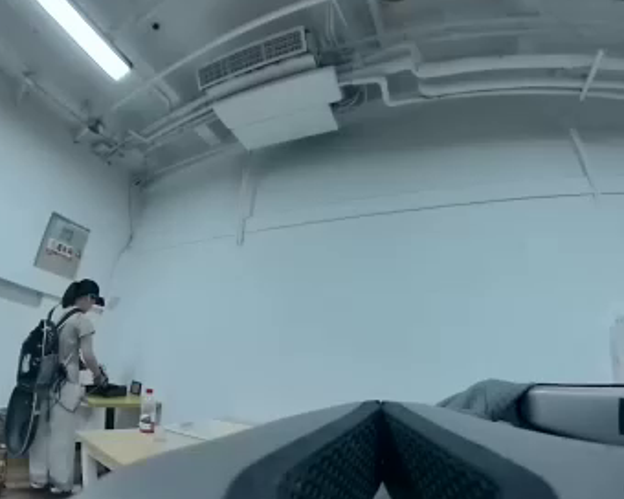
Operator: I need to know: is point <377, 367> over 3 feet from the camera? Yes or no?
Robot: yes
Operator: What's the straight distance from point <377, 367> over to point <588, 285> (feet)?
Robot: 4.5 feet
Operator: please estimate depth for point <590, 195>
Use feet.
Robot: 4.1 feet
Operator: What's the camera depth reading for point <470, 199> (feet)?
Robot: 5.3 feet
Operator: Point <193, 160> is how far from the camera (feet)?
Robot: 10.0 feet
